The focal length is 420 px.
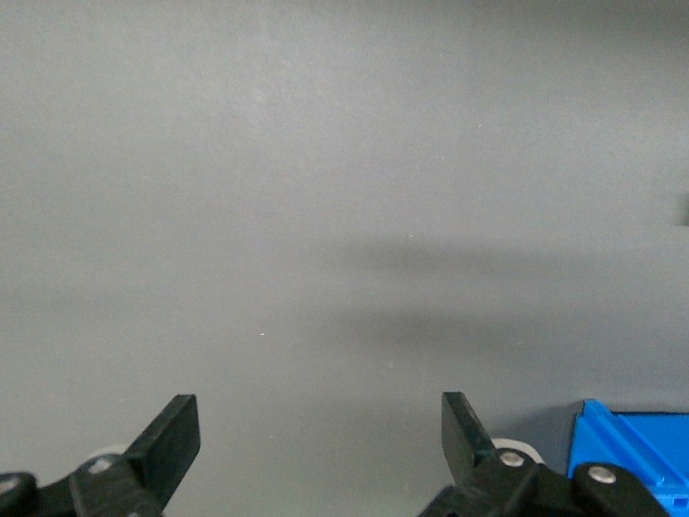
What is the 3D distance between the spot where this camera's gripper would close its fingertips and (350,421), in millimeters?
390

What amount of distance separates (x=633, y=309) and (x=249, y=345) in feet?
1.496

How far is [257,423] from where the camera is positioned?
532mm

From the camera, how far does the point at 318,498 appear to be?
561mm

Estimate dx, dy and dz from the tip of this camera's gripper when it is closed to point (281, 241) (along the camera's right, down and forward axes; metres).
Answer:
(-0.064, -0.086, 0.306)

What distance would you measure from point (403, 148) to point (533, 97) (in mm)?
142

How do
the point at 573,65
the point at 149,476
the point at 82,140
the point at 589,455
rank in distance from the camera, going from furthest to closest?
the point at 589,455, the point at 82,140, the point at 573,65, the point at 149,476

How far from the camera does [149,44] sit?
42.0 cm

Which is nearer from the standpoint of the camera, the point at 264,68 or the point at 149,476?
the point at 149,476

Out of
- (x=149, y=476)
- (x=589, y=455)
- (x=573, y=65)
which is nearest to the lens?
(x=149, y=476)

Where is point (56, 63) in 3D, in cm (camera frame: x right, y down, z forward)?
(-30.0, -20.6, 42.6)

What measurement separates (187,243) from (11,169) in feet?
0.675

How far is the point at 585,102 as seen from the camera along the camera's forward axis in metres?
0.427

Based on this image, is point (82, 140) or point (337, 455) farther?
point (337, 455)

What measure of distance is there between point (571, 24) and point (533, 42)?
0.127 ft

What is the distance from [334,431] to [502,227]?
0.324 m

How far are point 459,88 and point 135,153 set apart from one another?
350 mm

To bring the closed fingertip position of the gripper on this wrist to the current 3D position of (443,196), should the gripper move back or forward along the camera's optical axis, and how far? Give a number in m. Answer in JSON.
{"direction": "forward", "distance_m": 0.290}

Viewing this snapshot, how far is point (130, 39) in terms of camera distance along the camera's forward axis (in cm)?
41.9

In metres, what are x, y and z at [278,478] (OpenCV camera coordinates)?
(-0.093, 0.288, 0.553)

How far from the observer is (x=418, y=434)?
0.532 m

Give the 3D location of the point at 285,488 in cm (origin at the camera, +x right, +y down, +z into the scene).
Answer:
(-8.3, 30.3, 55.7)

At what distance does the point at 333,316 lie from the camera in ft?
1.615

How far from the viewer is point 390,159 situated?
1.462 feet

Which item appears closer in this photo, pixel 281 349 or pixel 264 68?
pixel 264 68

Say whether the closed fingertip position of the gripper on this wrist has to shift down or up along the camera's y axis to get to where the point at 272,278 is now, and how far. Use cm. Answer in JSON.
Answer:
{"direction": "up", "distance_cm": 4.5}

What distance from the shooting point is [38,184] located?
0.459 metres
